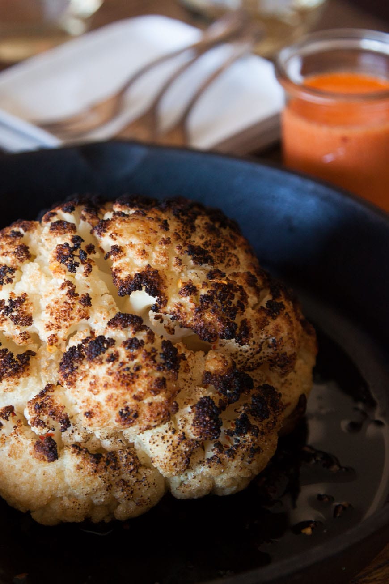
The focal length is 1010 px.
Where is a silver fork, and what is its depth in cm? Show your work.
Position in the image: (116, 99)
Edge pixels: (55, 134), (246, 15)
Size in pixels = sqrt((246 - 55)^2 + (134 - 15)^2) = 225 px
Actual size: about 14.5 cm
Distance from the camera = focal length * actual size / size in pixels = 1010 * 14.5 / 225 = 65.1 cm
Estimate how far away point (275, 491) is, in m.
0.43
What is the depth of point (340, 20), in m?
0.73
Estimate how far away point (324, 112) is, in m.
0.56
